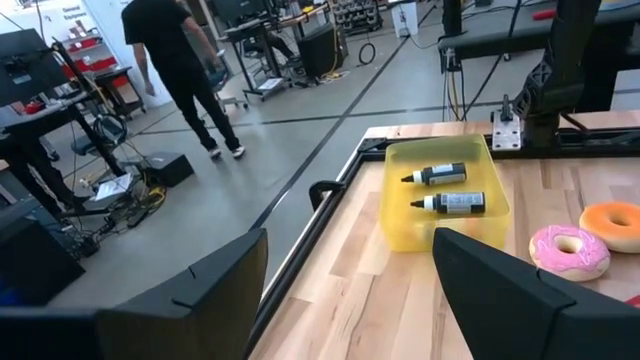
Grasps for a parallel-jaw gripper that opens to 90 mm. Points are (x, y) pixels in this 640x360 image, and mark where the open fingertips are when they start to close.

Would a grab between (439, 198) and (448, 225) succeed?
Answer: Yes

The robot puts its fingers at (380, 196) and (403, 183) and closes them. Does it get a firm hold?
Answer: No

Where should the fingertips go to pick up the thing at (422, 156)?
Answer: [[477, 187], [505, 185]]

